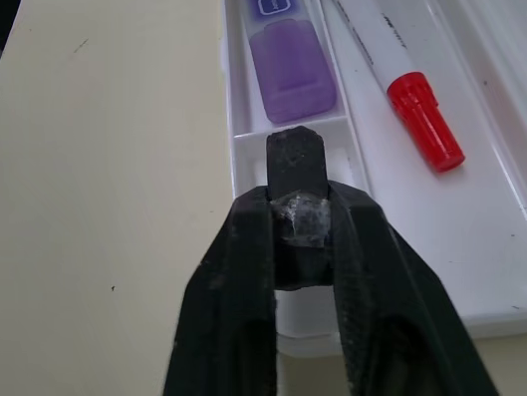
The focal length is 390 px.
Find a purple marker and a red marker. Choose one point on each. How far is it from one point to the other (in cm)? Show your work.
Purple marker: pixel (284, 28), depth ~ 15.0 cm
Red marker: pixel (374, 37), depth ~ 14.5 cm
Offset in the image plane ~ 3.3 cm
Depth offset = 15.0 - 14.5 = 0.5 cm
Straight-line distance = sqrt(offset in the image plane**2 + depth offset**2) = sqrt(3.3**2 + 0.5**2) = 3.3 cm
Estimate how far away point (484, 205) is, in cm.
11.8
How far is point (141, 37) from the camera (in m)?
0.18
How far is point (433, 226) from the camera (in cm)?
11.8
